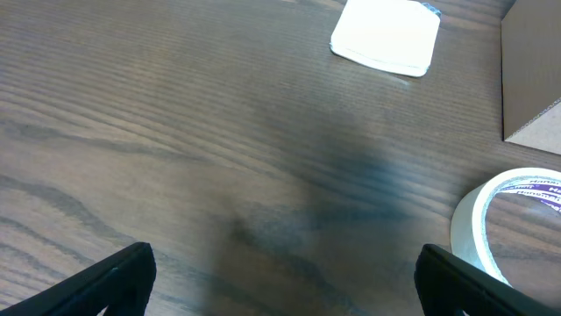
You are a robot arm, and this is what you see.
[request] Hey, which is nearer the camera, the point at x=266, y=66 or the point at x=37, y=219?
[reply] the point at x=37, y=219
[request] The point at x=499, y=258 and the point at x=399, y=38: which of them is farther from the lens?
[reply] the point at x=399, y=38
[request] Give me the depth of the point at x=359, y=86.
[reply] approx. 226mm
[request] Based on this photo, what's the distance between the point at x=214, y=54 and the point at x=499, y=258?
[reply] approx. 251mm
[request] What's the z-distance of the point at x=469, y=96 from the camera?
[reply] approx. 220mm
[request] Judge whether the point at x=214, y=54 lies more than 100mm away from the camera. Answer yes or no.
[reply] yes
